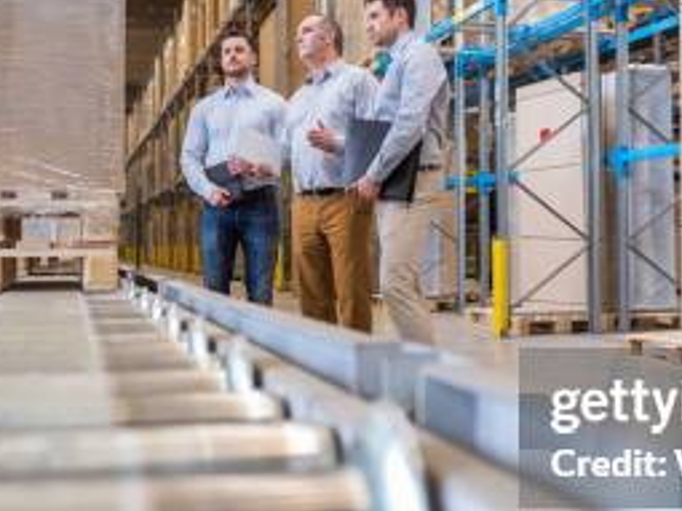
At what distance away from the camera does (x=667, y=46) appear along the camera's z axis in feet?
30.7

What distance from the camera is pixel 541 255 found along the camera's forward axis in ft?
23.4

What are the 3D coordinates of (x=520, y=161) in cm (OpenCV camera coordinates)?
(122, -64, 709)

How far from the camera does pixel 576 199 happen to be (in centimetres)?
682

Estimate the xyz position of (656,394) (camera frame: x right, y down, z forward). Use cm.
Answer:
(71, 31, 232)

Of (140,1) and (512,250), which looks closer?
(512,250)

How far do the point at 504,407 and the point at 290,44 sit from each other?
9.48 meters

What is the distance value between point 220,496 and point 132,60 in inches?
1133

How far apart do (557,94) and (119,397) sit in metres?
6.14

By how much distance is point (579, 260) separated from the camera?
22.9 feet

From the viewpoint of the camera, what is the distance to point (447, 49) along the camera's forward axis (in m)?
8.21

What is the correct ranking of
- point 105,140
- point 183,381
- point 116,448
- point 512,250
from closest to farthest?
point 116,448 → point 183,381 → point 105,140 → point 512,250

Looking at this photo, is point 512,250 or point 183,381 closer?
point 183,381

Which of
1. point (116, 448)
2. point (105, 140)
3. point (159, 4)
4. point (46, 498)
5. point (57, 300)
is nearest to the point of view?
point (46, 498)

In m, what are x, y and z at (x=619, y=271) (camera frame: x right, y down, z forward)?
(1.86, 0.11, 6.93)

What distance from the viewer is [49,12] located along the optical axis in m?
3.74

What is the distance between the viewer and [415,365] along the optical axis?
122cm

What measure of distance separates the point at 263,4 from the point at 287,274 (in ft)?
10.8

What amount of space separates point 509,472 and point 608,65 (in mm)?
7678

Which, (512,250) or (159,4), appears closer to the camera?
(512,250)

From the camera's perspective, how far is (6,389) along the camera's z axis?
127 centimetres

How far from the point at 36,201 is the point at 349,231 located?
4.56 ft

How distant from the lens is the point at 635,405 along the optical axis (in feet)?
6.43
